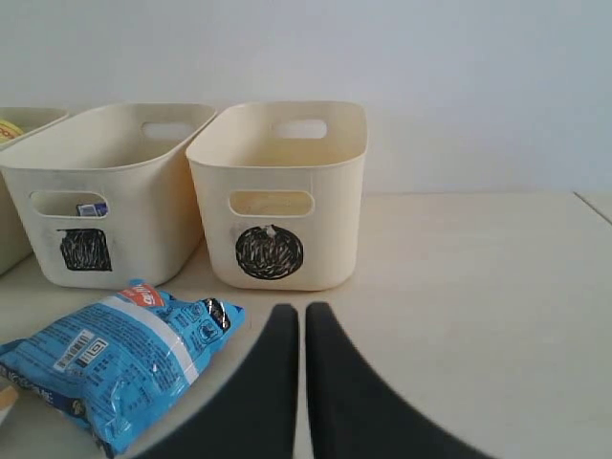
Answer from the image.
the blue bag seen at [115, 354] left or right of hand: left
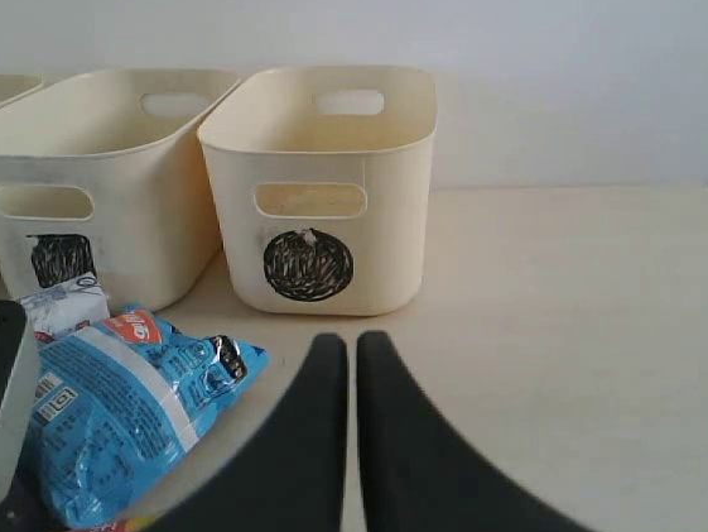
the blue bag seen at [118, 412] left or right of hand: left
